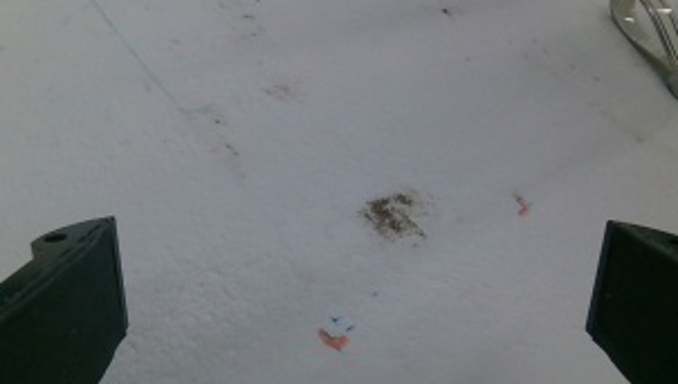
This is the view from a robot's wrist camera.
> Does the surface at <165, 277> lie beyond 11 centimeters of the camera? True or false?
true
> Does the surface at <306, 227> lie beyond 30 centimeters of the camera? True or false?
false
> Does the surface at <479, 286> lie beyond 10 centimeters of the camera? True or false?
true
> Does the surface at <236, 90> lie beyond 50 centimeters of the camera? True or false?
false
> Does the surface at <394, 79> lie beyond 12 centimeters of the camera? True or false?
true
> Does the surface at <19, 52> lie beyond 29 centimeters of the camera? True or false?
false
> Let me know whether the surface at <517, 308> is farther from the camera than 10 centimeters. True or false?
true
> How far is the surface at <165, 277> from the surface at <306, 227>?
They're about 4.9 centimeters apart.
